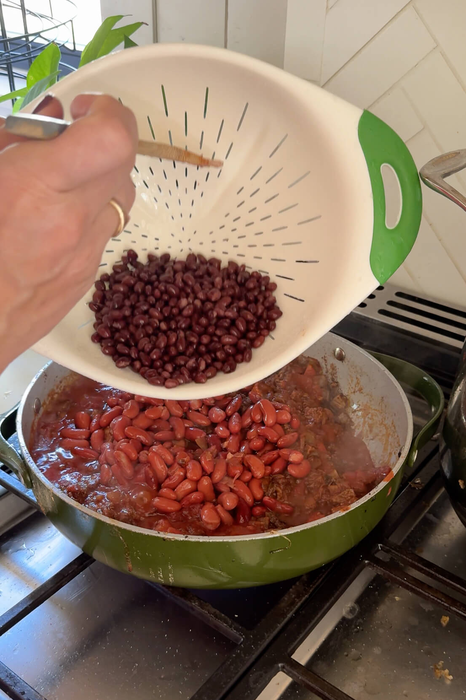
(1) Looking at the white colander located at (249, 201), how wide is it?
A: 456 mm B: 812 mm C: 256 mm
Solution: C
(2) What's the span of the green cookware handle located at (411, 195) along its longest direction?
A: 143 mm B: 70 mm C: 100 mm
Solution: C
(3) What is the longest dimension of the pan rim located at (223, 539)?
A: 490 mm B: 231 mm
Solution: B
